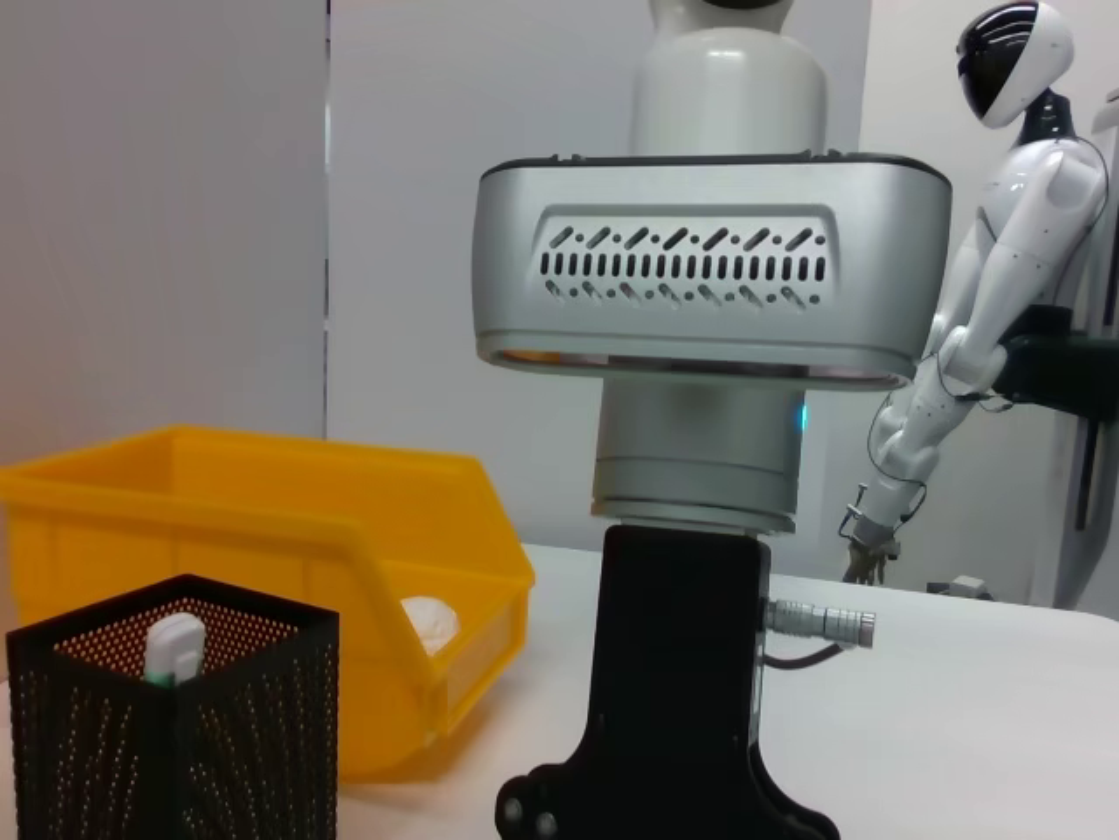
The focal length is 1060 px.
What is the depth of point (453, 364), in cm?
85.9
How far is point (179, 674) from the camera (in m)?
0.298
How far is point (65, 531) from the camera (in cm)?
47.0
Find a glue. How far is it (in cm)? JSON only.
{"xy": [175, 646], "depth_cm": 29.4}
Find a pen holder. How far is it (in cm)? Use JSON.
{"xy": [175, 716], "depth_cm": 29.4}
